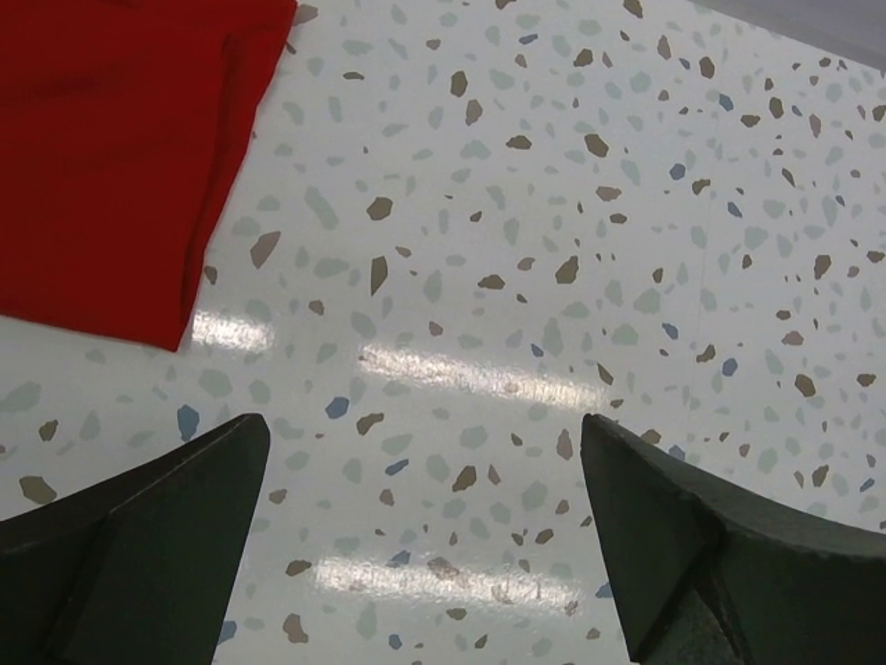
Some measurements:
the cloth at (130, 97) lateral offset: left: 18 cm
